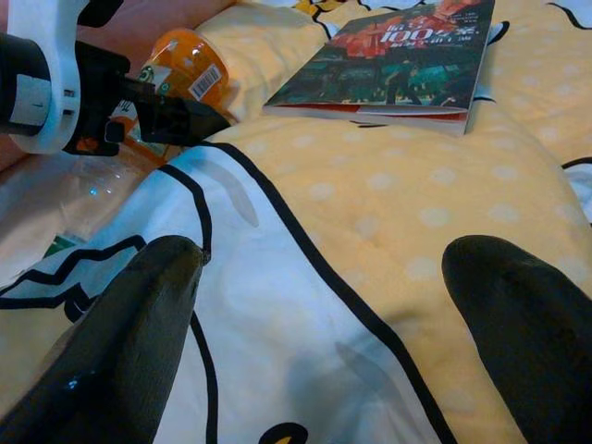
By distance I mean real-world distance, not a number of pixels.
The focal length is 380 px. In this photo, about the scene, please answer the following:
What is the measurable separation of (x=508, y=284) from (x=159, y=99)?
0.201 meters

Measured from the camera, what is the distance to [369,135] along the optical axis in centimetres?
21.9

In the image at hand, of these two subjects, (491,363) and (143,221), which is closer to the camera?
(491,363)

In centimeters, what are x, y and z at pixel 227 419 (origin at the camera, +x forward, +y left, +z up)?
(15.8, 3.0, -8.4)

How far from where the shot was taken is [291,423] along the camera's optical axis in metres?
0.150

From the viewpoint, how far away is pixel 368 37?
1.130 feet

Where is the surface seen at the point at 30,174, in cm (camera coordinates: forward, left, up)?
(29.9, 21.4, 3.8)

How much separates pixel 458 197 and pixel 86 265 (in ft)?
0.626

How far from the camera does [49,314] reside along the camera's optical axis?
19.5 centimetres

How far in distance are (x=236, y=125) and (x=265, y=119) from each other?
2.0 centimetres

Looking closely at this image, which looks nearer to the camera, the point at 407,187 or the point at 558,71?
the point at 407,187

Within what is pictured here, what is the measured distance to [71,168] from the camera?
289 millimetres

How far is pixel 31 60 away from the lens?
0.560 feet

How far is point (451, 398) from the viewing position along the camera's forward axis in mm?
139

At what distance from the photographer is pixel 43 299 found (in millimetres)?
194

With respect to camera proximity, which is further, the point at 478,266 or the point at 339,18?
the point at 339,18

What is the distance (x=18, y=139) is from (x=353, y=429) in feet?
0.707
